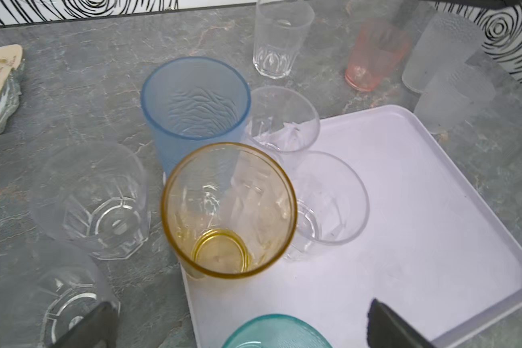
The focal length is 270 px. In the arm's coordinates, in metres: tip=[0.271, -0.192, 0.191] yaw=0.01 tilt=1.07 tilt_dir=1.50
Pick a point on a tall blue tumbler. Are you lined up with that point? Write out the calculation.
Tall blue tumbler: at (195, 93)
Going straight down, the gripper lands at: (215, 336)
Error right in the image ~ -0.032 m
Error up in the image ~ 0.168 m
Image right, in the arm's axes = (cos(yaw), sin(yaw)) = (cos(0.01), sin(0.01)) = (1.000, 0.010)
Image up, in the arm's axes = (-sin(yaw), cos(yaw)) = (-0.010, 1.000)
Move = error right * image right + error up * image up = -0.032 * (1.000, 0.010) + 0.168 * (-0.010, 1.000) = (-0.034, 0.168) m
Target = tip + move = (0.271, -0.192) + (-0.034, 0.168) = (0.237, -0.024) m
Distance to move = sqrt((-0.034)**2 + 0.168**2) = 0.171 m
Lined up (within 0.02 m)? 0.171 >= 0.02, so no
